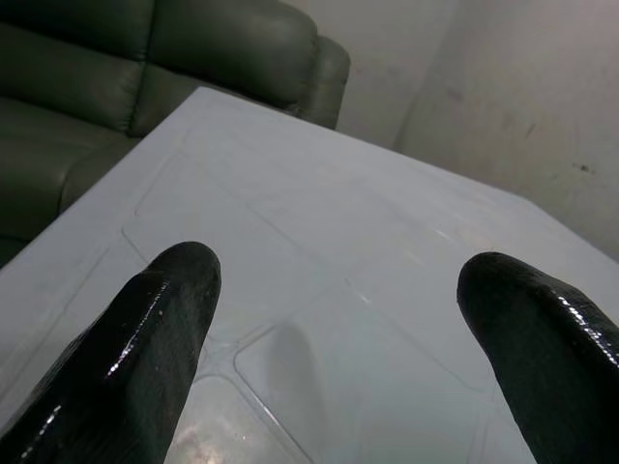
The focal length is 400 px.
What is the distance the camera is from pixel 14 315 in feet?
0.472

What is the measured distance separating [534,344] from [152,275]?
0.245ft

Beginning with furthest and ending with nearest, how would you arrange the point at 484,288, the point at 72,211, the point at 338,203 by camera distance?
the point at 338,203
the point at 72,211
the point at 484,288

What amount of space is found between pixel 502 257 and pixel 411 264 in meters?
0.247

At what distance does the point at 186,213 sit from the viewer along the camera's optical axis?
0.274 metres

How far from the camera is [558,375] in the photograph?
0.068 metres

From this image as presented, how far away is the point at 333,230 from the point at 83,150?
86.8 cm

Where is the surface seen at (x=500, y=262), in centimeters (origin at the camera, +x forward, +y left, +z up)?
(9.1, -4.4, -0.7)

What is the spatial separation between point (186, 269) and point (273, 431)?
0.296 feet

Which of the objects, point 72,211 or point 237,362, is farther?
point 72,211

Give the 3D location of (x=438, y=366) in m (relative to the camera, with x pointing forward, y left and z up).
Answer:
(0.221, -0.070, -0.077)

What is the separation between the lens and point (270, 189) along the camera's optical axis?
37.6cm

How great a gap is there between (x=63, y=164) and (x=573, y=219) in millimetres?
1177

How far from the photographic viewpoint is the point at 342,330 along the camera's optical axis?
21.8 centimetres

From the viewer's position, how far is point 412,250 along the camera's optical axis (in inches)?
14.46

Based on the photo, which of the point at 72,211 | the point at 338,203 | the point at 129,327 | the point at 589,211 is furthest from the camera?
the point at 589,211

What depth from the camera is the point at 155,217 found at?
0.254m

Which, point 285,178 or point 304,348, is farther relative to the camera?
point 285,178

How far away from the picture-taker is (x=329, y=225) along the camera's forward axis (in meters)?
0.350

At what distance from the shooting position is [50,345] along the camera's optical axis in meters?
0.139

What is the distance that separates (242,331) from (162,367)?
122mm

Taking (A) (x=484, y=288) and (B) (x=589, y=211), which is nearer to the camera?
(A) (x=484, y=288)

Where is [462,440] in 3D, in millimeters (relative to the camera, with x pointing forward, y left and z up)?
(177, -67, -96)
